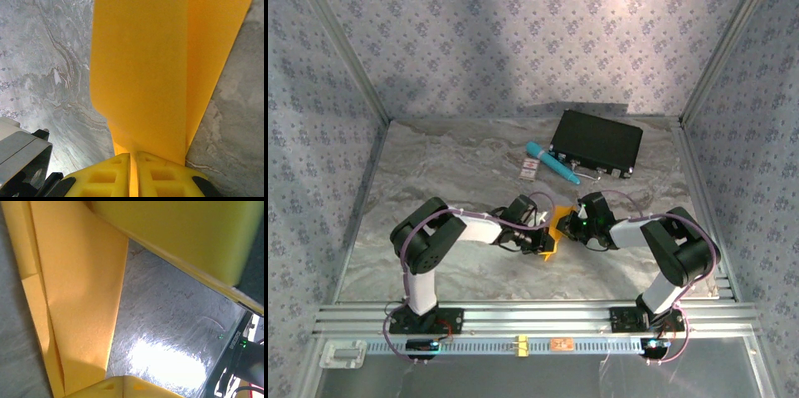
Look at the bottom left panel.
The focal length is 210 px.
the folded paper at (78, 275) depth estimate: 2.5 inches
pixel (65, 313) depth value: 2.5 inches
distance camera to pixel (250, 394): 24.6 inches
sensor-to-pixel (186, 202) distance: 1.5 inches
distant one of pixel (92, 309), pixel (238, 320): Pixel (238, 320)
